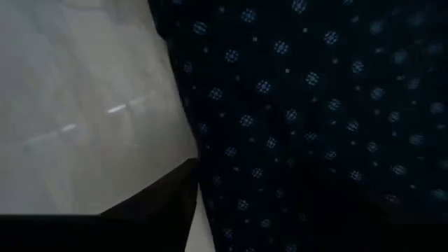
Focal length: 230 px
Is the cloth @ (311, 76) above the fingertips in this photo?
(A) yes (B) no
(A) yes
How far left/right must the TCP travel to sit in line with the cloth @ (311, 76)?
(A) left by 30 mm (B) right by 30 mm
(B) right by 30 mm
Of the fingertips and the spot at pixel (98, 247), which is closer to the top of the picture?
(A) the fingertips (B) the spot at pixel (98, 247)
(A) the fingertips
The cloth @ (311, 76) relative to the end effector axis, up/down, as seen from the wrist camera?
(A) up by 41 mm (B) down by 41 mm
(A) up by 41 mm
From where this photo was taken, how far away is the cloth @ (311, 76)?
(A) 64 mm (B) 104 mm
(B) 104 mm
